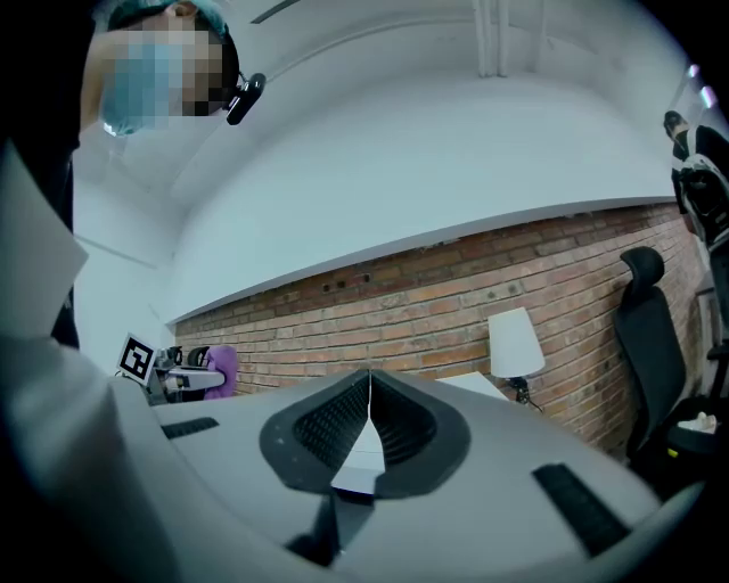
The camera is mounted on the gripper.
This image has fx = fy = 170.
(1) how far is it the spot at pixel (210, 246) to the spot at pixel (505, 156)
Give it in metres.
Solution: about 1.94 m
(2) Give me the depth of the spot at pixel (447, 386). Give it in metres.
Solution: about 0.08 m
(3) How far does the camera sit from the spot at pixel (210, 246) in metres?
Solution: about 1.08 m
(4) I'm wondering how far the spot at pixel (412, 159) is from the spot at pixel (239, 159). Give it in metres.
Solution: about 1.97 m
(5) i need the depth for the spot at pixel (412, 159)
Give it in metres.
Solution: about 0.62 m
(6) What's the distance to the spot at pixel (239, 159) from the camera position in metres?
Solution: about 1.36 m
